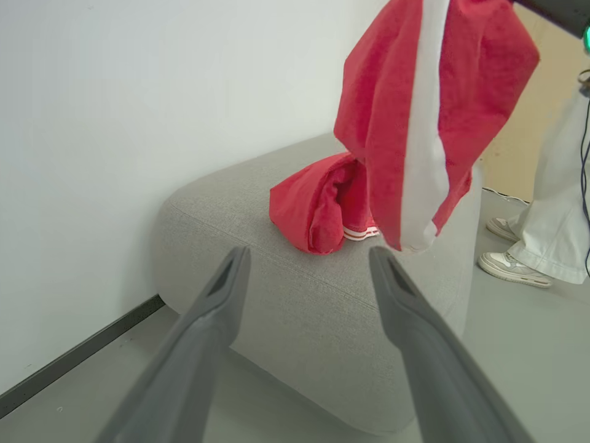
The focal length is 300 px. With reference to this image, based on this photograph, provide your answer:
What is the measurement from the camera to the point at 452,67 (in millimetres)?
174

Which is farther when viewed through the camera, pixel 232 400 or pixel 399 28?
pixel 232 400

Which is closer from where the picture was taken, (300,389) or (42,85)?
(42,85)

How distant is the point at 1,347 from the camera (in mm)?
480

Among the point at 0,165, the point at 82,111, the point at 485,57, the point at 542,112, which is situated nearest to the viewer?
the point at 485,57

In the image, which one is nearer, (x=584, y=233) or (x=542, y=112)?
(x=584, y=233)

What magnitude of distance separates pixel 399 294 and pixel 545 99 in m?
2.006

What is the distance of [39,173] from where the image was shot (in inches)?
17.04

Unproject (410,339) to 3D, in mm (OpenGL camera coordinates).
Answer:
(28, -29, -71)

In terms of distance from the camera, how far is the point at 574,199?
764 mm

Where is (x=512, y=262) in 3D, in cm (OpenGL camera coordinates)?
(76.9, -14.8, -100.4)

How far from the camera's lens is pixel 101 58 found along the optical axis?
0.435 meters

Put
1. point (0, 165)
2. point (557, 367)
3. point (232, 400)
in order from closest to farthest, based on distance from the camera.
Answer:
point (0, 165) < point (232, 400) < point (557, 367)

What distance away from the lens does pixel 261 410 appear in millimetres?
585

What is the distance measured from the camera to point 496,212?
1.496 m

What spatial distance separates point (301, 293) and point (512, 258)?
0.956 m

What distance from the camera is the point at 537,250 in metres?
0.882

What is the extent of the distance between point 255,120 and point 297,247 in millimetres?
458

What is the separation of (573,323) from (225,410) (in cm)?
103.9

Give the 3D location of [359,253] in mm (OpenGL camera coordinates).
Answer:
(95, -48, -437)

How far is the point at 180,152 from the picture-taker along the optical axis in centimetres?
62.1

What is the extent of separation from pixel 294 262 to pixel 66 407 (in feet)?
1.647

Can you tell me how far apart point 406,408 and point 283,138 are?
73.4cm
